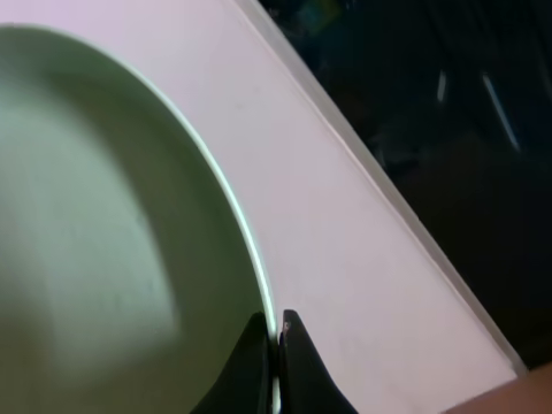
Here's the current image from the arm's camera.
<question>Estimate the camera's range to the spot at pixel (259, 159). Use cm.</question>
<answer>51.7 centimetres.</answer>
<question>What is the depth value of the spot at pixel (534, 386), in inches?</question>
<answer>36.9 inches.</answer>
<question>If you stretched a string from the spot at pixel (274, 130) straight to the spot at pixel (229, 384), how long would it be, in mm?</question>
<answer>464 millimetres.</answer>
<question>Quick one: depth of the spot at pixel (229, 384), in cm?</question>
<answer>6.0 centimetres.</answer>
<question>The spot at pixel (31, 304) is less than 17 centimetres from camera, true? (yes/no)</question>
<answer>Yes.</answer>
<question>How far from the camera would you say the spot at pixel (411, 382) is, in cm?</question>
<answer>88.4 centimetres.</answer>
